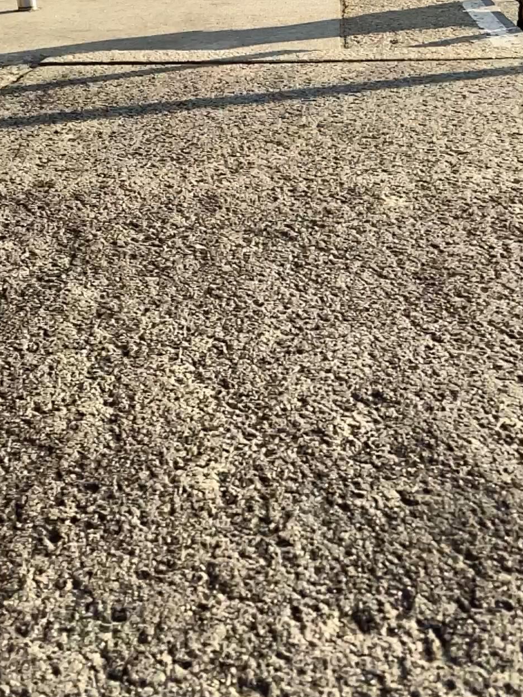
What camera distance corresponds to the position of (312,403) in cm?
53

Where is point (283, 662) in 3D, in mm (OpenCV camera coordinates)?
(9, 131, 368)

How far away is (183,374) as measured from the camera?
1.85 feet

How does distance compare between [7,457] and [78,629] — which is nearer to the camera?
[78,629]

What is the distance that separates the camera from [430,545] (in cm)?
42

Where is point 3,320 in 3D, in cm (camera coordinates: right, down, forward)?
(-18, -2, 63)

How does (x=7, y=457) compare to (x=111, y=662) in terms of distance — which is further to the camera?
(x=7, y=457)

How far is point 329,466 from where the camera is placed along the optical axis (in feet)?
1.56

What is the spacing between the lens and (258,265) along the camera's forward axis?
687mm

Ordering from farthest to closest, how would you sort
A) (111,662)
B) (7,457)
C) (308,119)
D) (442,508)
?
(308,119) → (7,457) → (442,508) → (111,662)

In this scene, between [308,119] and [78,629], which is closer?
[78,629]

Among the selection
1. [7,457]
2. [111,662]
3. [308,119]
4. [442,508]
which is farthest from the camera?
[308,119]

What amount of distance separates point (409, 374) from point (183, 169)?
1.41 ft

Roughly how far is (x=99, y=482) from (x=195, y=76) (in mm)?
987

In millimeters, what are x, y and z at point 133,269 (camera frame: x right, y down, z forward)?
(-98, -61, 691)

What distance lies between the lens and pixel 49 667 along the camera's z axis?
37cm

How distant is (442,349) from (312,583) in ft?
0.71

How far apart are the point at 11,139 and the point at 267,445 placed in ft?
2.20

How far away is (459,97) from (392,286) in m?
0.58

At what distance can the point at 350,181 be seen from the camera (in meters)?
0.84

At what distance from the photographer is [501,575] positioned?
40cm

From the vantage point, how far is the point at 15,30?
1.86 m

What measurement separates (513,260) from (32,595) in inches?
17.2
